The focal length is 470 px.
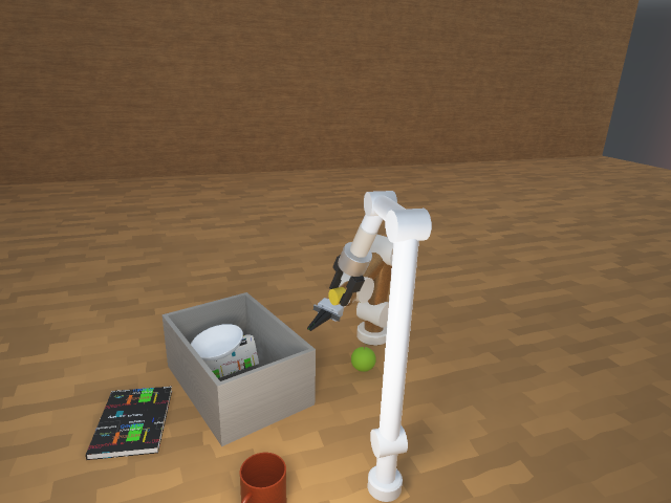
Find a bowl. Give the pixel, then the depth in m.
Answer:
[217, 342], 1.315 m

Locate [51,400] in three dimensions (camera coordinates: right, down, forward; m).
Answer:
(-0.735, 0.387, 1.223)

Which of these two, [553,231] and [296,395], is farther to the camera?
[553,231]

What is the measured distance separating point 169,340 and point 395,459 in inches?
27.56

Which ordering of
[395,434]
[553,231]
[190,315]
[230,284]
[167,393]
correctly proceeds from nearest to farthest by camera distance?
[395,434], [167,393], [190,315], [230,284], [553,231]

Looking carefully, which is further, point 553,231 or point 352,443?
point 553,231

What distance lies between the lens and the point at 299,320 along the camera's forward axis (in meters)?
1.650

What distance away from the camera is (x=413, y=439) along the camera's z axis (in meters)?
1.136

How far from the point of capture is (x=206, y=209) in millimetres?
2858

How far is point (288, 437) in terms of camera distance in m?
1.130

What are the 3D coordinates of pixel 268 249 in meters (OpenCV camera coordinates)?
(-0.319, -0.008, 2.264)

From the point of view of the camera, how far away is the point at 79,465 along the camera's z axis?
1.031 metres

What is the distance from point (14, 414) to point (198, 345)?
1.523ft

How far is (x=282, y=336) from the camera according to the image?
50.86 inches

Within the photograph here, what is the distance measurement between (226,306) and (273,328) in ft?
0.600

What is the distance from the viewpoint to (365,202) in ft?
3.455

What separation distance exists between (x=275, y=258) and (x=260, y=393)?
1.101 m

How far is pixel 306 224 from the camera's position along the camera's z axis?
8.656 feet

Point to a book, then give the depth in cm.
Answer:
(131, 423), 113.3 cm
